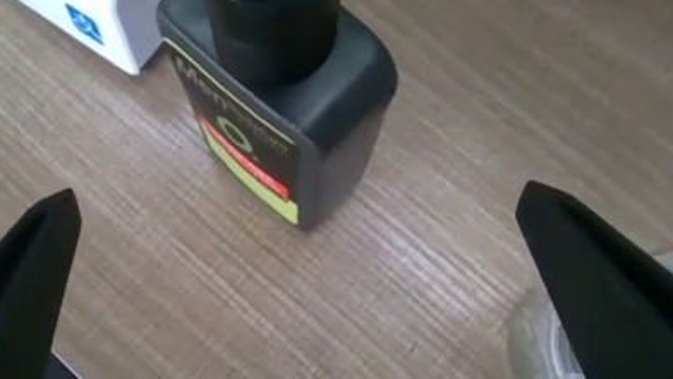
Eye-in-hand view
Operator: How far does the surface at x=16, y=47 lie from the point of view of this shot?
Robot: 248 mm
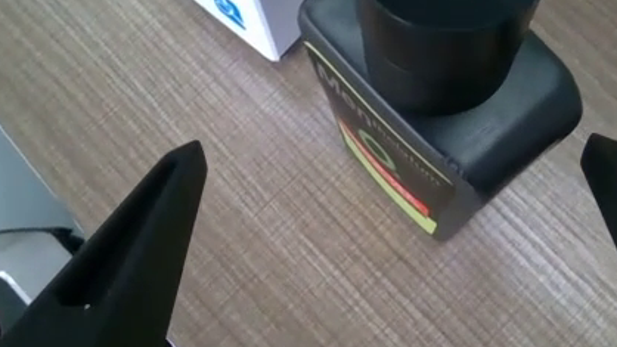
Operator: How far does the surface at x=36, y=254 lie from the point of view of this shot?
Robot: 780 mm
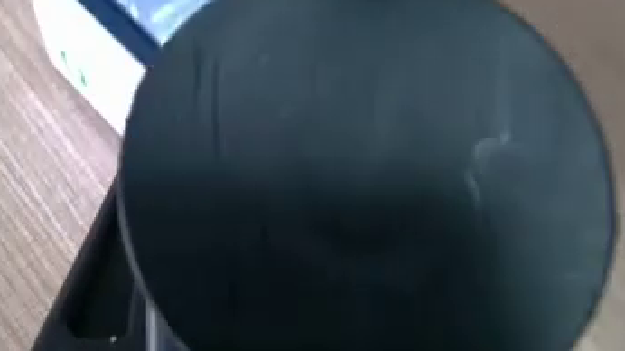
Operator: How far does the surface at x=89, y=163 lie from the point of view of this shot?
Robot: 257 mm
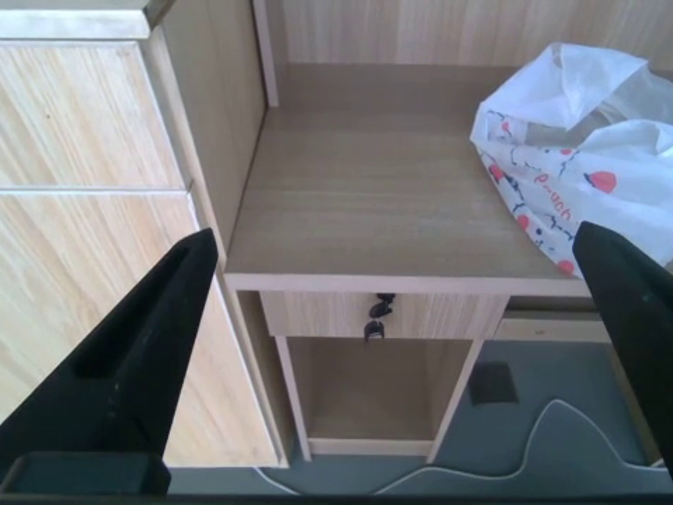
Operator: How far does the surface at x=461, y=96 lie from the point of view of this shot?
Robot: 715 mm
